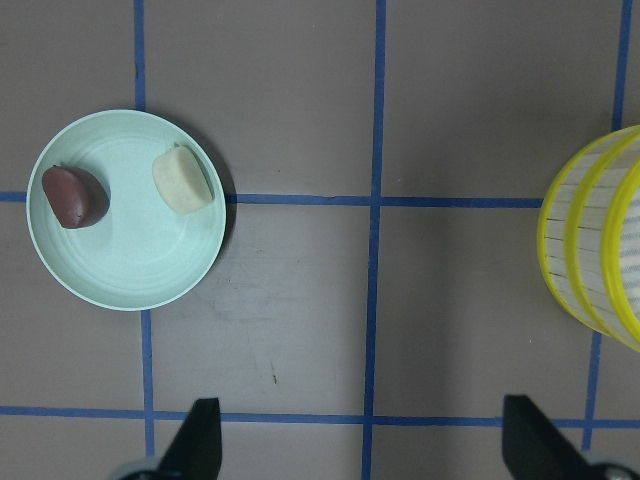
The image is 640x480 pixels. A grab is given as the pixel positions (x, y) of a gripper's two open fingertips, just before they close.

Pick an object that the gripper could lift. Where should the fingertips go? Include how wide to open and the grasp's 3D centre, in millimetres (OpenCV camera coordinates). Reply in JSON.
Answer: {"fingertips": [[155, 192], [235, 220]], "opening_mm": 85, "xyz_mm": [-130, -33, 467]}

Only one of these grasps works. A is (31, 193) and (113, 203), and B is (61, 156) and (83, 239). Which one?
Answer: B

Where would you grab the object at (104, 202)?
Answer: [[58, 159], [91, 237]]

